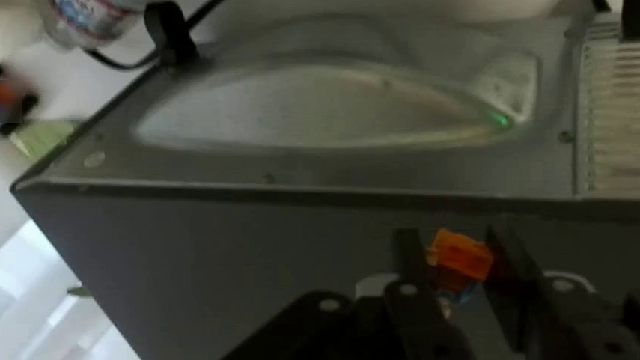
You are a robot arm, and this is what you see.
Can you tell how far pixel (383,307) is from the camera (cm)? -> 12.4 centimeters.
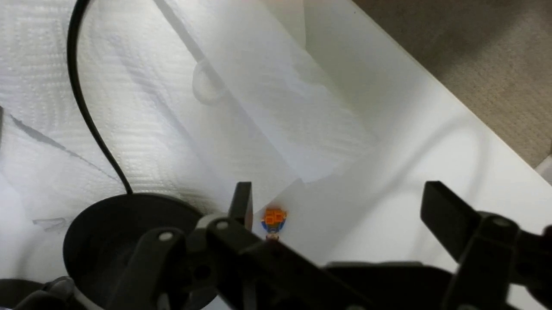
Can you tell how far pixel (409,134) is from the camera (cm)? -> 27.3 centimeters.
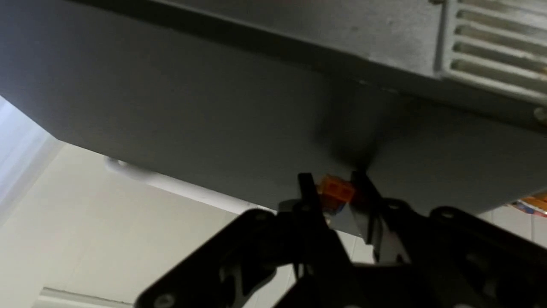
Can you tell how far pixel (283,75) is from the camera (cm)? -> 12.3 centimeters.
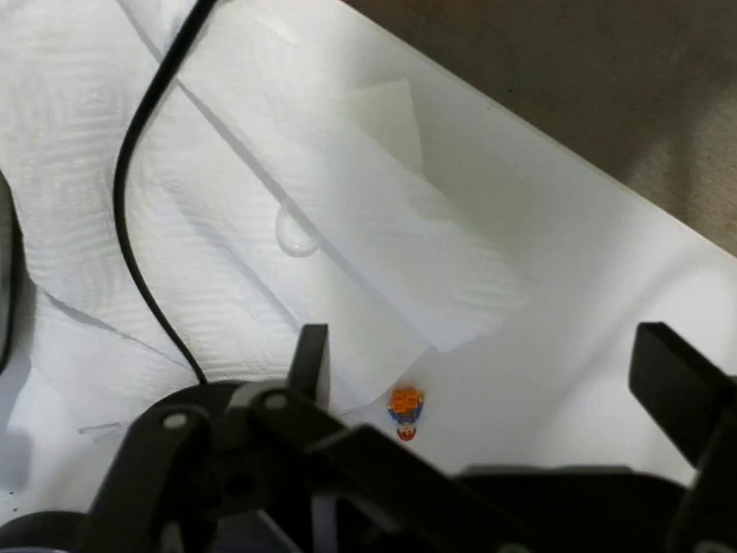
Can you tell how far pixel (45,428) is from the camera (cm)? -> 37.5 centimeters.
